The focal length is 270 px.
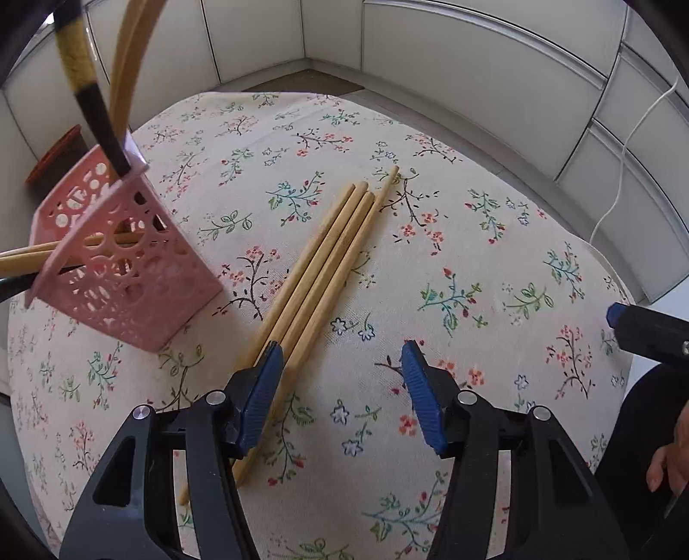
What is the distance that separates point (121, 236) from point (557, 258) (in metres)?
0.27

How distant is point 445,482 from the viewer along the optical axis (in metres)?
0.10

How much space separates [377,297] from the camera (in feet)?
0.50

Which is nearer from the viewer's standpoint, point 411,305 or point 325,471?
point 325,471

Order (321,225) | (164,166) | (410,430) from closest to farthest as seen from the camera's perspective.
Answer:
(410,430) → (321,225) → (164,166)

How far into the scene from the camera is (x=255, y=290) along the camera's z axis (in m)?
0.15

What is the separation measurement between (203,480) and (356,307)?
0.12m

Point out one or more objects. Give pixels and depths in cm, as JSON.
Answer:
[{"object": "tablecloth", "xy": [495, 276], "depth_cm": 15.8}]

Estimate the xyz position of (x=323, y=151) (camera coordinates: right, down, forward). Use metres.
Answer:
(-0.019, -0.116, 0.217)

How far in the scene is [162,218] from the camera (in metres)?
0.09

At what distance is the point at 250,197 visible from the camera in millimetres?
192

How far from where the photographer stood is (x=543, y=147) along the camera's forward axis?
44.4 cm

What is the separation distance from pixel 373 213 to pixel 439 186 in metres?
0.07

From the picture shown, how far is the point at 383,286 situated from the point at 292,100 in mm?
281

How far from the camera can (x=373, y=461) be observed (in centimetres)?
11.0

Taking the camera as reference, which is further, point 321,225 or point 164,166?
point 164,166

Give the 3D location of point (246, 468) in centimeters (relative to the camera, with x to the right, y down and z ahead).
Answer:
(-5.1, 9.5, 10.5)

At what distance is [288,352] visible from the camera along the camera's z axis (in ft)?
0.44
